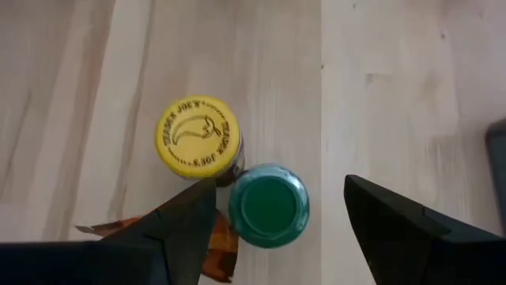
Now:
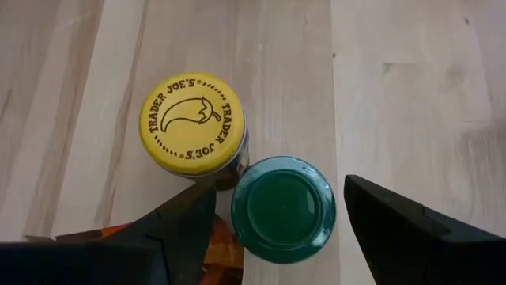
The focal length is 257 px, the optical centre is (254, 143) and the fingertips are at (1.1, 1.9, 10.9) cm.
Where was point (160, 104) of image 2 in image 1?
[171, 122]
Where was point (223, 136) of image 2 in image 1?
[222, 148]
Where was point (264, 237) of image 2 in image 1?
[255, 229]
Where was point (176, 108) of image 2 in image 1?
[185, 125]
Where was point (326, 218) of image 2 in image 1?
[302, 215]
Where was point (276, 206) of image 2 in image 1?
[264, 205]
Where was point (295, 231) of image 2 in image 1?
[278, 224]
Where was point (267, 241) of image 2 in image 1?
[257, 231]
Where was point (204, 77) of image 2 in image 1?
[207, 98]
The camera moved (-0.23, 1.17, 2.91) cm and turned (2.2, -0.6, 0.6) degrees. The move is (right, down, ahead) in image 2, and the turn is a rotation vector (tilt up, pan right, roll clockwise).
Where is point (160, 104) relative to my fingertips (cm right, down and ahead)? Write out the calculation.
In image 1: (171, 122)
Lens distortion: small
With the camera's turn undone = (171, 122) rotated by (-2.2, 0.6, -0.6) degrees = (174, 133)
Shift in y = 133 - 104 = 29 px
Pixels from centre = 133 - 143 = -10 px
Depth = (focal length * move down - pixels from centre * move ahead) / shift = (257 * 1.17 - (-10) * 2.91) / 29 = (300.69 - (-29.1)) / 29 = 329.79 / 29 = 11.4 cm
Right of the camera = (x - centre x) * depth / focal length = (160 - 254) * 11.4 / 257 = -4.2 cm
Down from the camera = (y - centre y) * depth / focal length = (104 - 143) * 11.4 / 257 = -1.7 cm
From the fingertips = (right, down, depth) - fingertips = (-4.2, -1.7, 11.4) - (1.1, 1.9, 10.9) = (-5.3, -3.6, 0.5) cm
Between the fingers? no
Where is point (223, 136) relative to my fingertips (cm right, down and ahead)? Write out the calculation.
In image 1: (222, 148)
Lens distortion: small
With the camera's turn undone = (222, 148) rotated by (-2.2, 0.6, -0.6) degrees = (225, 158)
Shift in y = 158 - 136 = 22 px
Pixels from centre = 158 - 143 = 15 px
Depth = (focal length * move down - pixels from centre * move ahead) / shift = (257 * 1.17 - 15 * 2.91) / 22 = (300.69 - 43.65) / 22 = 257.04 / 22 = 11.7 cm
Right of the camera = (x - centre x) * depth / focal length = (223 - 254) * 11.7 / 257 = -1.4 cm
Down from the camera = (y - centre y) * depth / focal length = (136 - 143) * 11.7 / 257 = -0.3 cm
From the fingertips = (right, down, depth) - fingertips = (-1.4, -0.3, 11.7) - (1.1, 1.9, 10.9) = (-2.5, -2.2, 0.8) cm
Between the fingers? maybe
